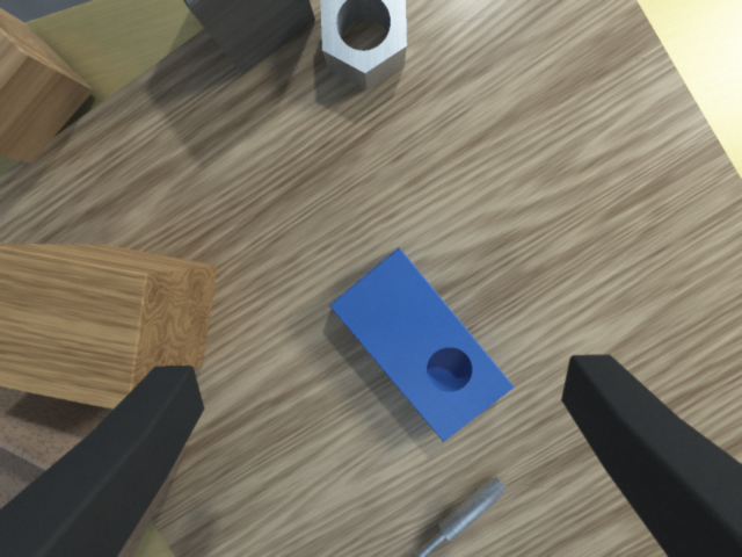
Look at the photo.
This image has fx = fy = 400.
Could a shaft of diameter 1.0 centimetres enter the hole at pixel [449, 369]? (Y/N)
Y
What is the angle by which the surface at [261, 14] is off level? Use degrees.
90 deg
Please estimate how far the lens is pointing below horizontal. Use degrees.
85 deg
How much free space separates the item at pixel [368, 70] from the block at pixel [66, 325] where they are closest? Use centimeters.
9.7 centimetres
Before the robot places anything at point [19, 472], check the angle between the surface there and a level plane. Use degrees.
0 deg
